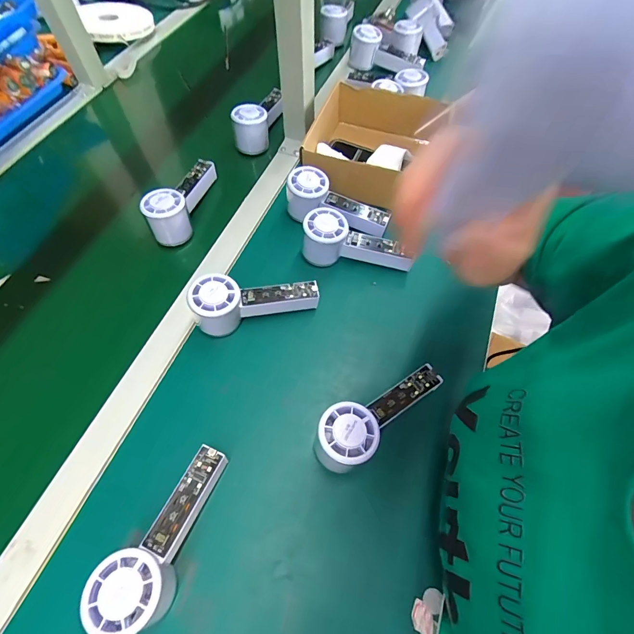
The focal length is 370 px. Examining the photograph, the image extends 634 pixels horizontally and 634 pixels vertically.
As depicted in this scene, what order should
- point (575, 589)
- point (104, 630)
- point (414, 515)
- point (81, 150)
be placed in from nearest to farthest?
point (575, 589), point (104, 630), point (414, 515), point (81, 150)

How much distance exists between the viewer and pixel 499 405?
263 mm

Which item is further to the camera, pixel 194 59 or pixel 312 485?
pixel 194 59

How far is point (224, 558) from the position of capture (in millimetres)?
341

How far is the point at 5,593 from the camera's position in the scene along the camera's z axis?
33.2cm

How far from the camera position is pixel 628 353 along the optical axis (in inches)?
8.28

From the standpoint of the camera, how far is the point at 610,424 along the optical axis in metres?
0.205

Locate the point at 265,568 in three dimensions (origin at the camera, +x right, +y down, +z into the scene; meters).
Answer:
(-0.048, 0.233, 0.339)

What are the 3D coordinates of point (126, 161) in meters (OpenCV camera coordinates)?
(-0.449, -0.365, 0.861)

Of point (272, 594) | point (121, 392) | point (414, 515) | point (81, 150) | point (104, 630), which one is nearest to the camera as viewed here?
point (104, 630)

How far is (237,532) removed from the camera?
0.354 meters

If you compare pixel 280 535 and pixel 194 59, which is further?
pixel 194 59

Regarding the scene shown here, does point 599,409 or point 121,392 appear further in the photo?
point 121,392

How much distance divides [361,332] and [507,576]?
287 millimetres

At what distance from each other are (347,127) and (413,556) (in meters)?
0.651

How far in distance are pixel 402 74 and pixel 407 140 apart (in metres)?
0.108

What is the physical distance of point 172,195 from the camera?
1.643 ft

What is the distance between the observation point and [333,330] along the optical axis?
0.466 metres

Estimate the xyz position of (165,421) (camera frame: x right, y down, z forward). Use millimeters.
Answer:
(-174, 119, 419)

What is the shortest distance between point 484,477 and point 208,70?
1.514 metres

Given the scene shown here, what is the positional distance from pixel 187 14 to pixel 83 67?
16.78 inches

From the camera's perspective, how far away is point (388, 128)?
636 millimetres

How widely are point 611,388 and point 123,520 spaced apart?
44.0 centimetres
